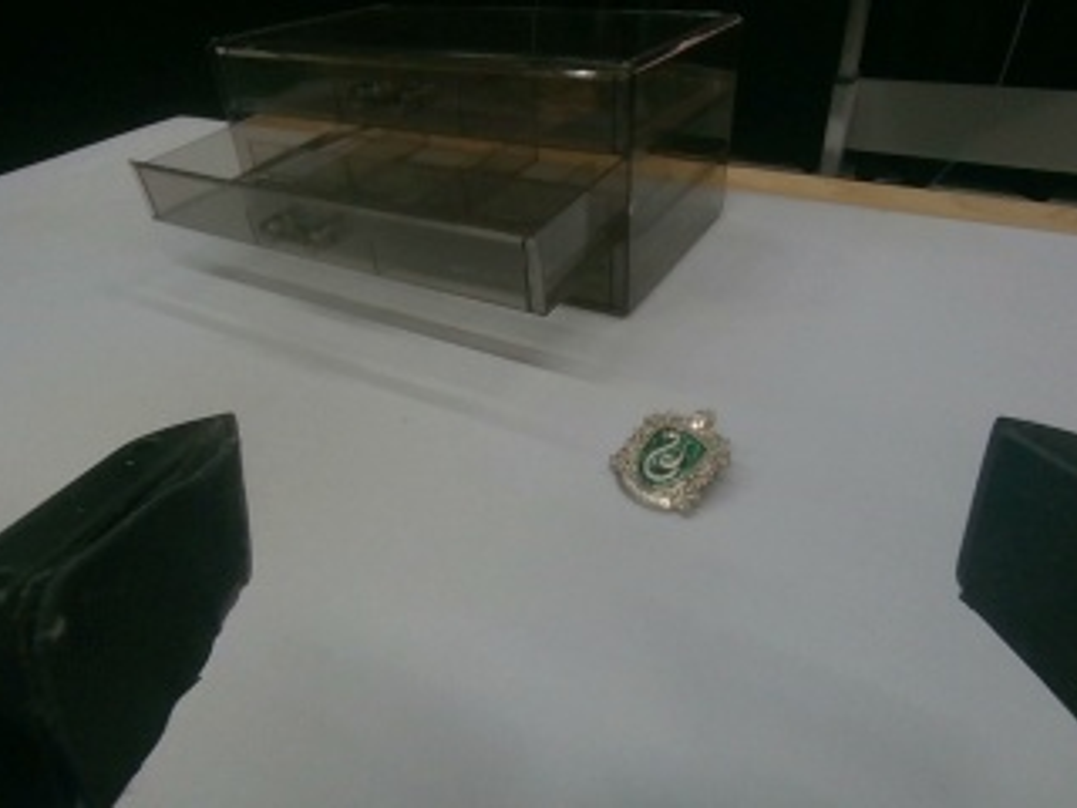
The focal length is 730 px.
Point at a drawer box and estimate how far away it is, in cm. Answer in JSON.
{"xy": [489, 136], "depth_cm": 31.2}
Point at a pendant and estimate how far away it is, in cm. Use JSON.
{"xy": [671, 459], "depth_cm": 23.4}
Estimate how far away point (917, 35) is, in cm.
150.9
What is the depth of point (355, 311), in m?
0.347
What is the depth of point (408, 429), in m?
0.271
